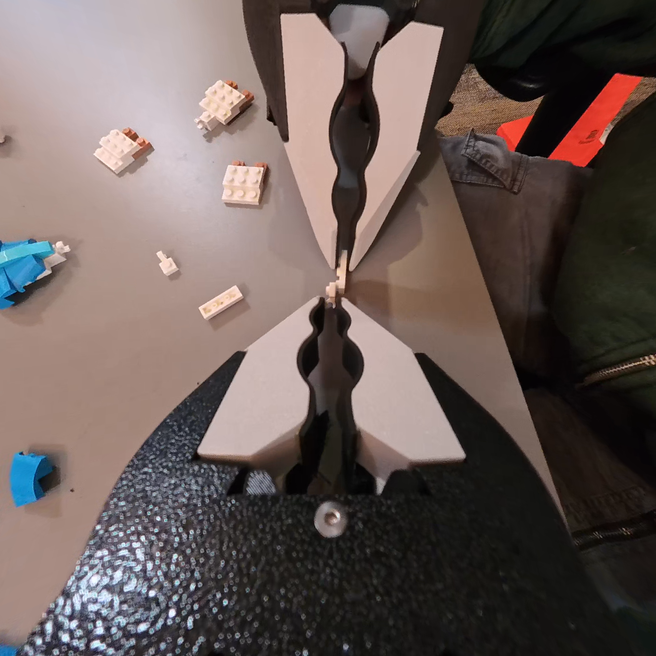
Input: Would you say the spot at column 454, row 50 or the spot at column 107, row 312 is farther from the camera? Answer in a sentence.
Output: The spot at column 107, row 312 is more distant.
Input: Depth reading at the spot at column 251, row 569? A rough figure will do. Answer in a sentence.
Output: It's about 4cm away.
Input: How far from the camera would you say the spot at column 413, row 236 is? A rough figure will do. Tell me briefly.
Output: 17cm.
Input: The spot at column 479, row 115 closer than 260cm to the lens?
Output: yes
Input: What's the depth to the spot at column 374, row 140? A rough figure will do. Answer in a sentence.
Output: It's about 13cm away.
